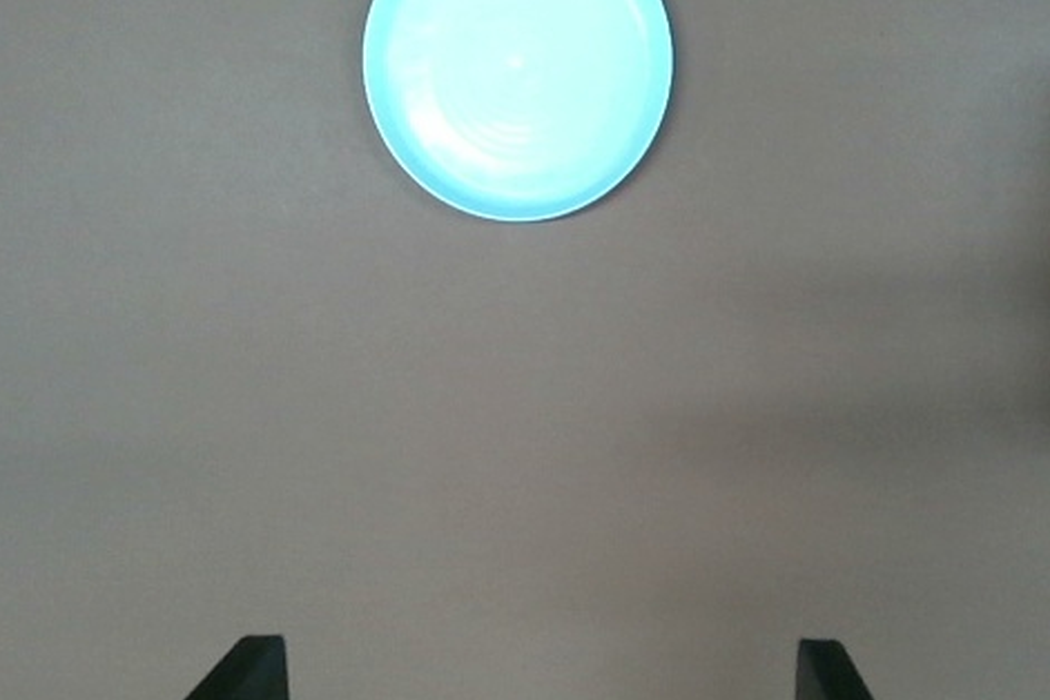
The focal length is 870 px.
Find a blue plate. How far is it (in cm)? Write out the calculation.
Pixel: (516, 52)
Opposite edges: (364, 59), (672, 59)
Size in the image = 672 - 364 = 308 px
Real size ≈ 18.7 cm
Distance from the camera = focal length * real size / size in the image = 870 * 18.7 / 308 = 52.8 cm
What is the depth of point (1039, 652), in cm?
59.5
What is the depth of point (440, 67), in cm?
53.2
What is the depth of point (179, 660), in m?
0.614
